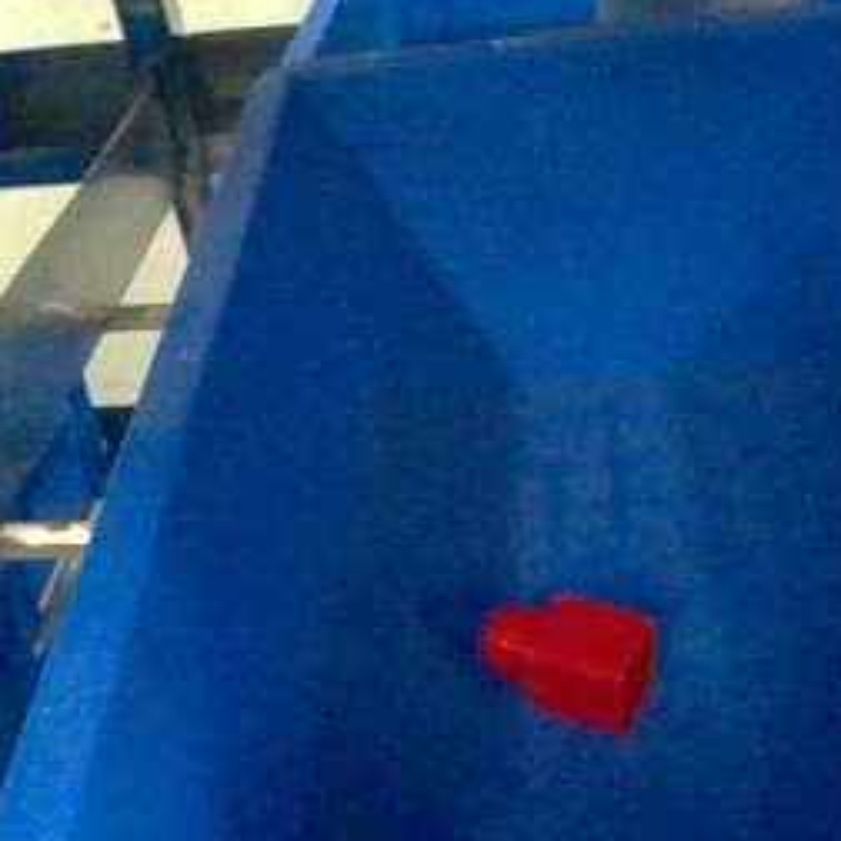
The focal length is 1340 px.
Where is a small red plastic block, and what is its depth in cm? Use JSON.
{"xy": [579, 655], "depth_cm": 46.5}
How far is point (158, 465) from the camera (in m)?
0.354
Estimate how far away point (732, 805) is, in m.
0.443
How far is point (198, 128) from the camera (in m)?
1.046
